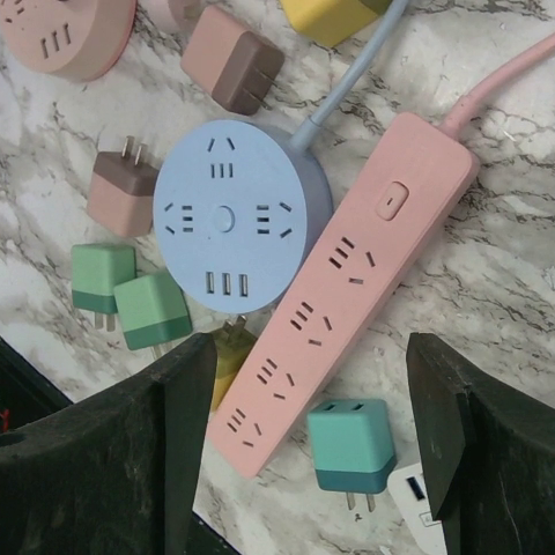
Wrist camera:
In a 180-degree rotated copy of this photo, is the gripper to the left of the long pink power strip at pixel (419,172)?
no

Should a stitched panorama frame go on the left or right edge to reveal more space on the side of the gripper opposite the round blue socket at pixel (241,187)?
right

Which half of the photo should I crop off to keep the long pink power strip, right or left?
left

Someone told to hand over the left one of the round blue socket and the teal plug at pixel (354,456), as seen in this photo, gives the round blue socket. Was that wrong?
no

